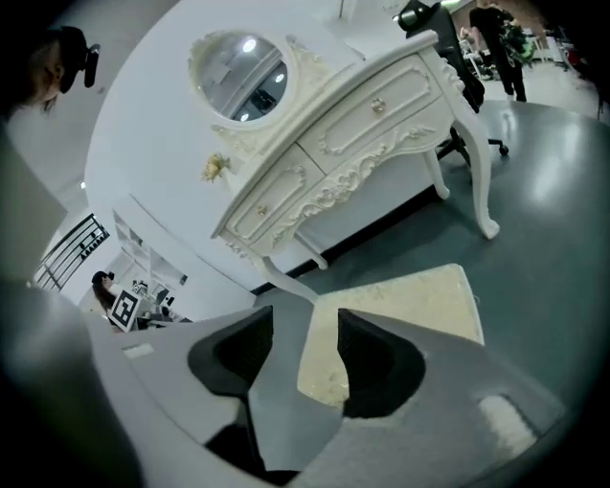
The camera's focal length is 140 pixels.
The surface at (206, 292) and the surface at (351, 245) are 147.6 centimeters apart.
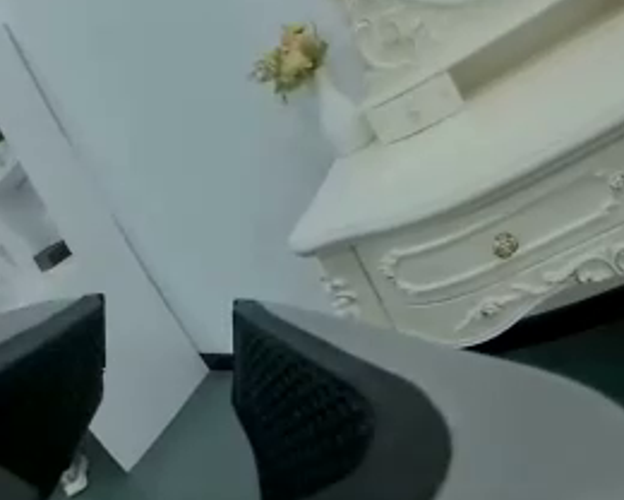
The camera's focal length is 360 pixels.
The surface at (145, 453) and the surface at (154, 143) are 132.1 centimeters apart.
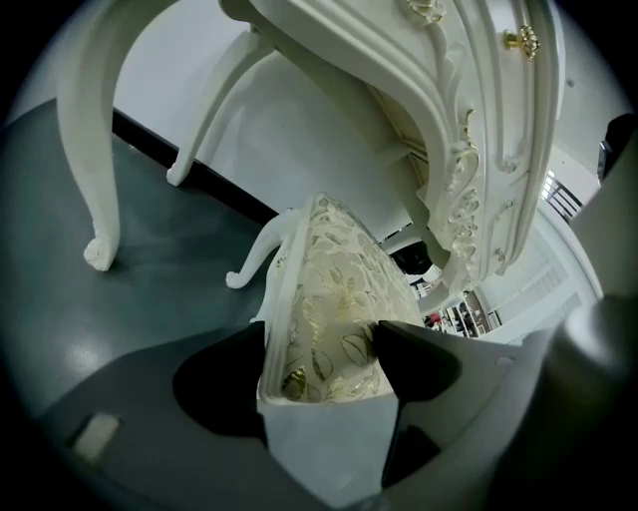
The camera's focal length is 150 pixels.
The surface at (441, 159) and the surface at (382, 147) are 32.6 centimeters apart.
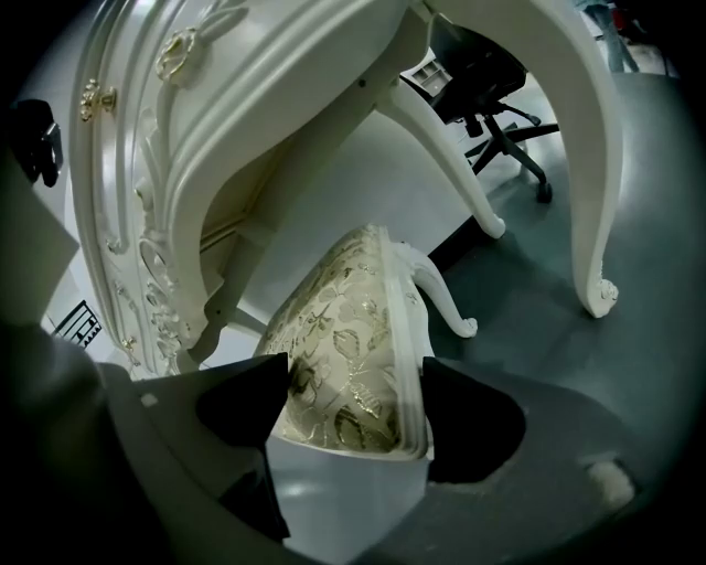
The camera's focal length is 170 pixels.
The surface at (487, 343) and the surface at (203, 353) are 88.0 centimeters apart.
